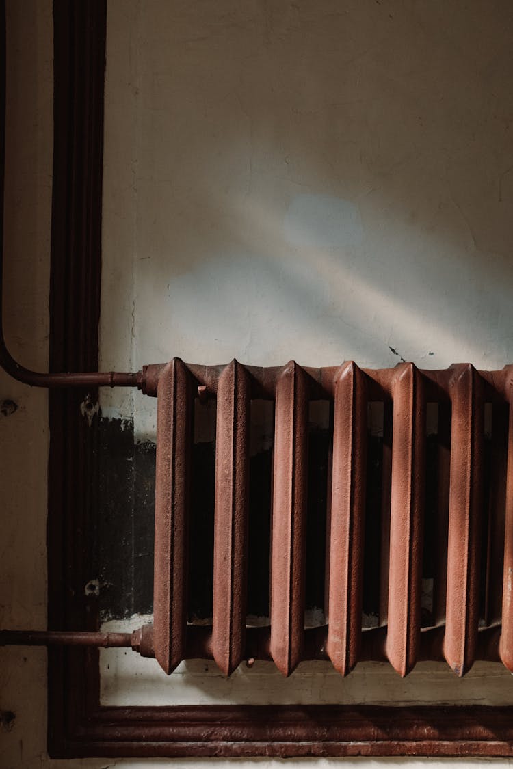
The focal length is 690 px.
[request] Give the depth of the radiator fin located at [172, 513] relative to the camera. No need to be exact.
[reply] ~1.3 m
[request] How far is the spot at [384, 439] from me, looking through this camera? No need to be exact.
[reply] ~1.3 m
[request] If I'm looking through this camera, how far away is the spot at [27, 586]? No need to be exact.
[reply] ~1.4 m
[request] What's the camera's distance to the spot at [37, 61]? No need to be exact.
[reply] ~1.4 m
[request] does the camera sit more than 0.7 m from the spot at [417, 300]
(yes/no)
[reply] yes
